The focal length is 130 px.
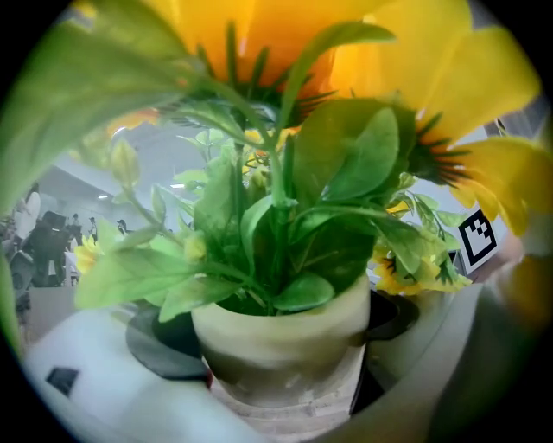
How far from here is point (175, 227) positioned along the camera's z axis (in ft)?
14.646

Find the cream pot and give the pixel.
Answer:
(281, 346)
